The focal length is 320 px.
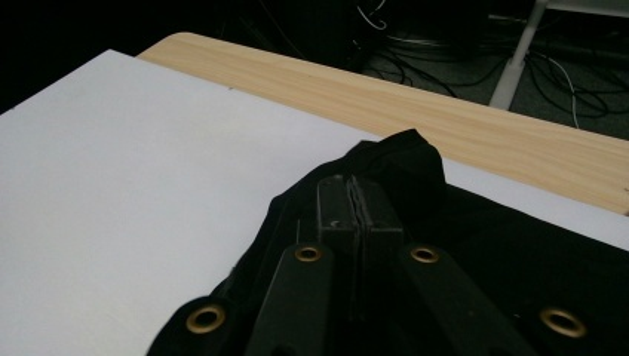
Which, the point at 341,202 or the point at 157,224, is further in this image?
the point at 157,224

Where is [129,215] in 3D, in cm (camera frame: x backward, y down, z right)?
(-23.1, 2.7, -13.3)

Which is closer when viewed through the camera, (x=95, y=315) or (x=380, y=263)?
(x=380, y=263)

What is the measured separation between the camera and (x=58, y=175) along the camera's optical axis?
266 millimetres

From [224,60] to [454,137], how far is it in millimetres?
280

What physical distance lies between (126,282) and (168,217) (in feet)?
0.159

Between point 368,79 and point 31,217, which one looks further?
point 368,79

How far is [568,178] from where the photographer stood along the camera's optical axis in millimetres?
237

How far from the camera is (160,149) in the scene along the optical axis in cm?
27.3

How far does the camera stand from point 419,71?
141.1 centimetres

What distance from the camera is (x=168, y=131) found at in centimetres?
28.6

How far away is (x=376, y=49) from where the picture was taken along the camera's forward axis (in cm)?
150.2

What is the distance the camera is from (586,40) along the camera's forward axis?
1358 mm

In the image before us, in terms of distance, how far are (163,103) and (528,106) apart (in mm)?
1328

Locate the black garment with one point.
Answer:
(404, 159)

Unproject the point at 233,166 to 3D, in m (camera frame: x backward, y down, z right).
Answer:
(-0.250, -0.008, -0.062)

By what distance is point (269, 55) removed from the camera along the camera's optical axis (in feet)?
1.278

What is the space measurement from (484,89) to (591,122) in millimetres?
370
